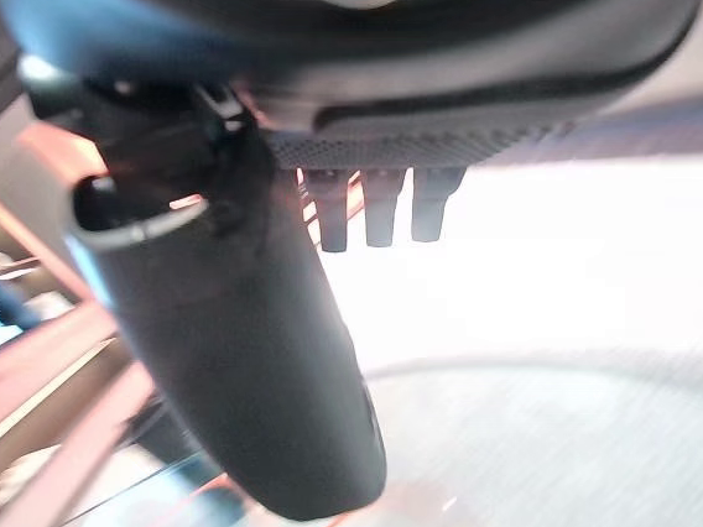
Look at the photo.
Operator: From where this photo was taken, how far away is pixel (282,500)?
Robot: 10 cm
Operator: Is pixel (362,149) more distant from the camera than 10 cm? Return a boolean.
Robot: False
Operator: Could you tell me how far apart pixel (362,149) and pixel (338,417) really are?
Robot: 6 cm
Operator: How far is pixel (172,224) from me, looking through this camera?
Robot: 6 cm
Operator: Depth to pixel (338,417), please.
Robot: 9 cm
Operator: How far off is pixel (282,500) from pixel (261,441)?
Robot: 2 cm
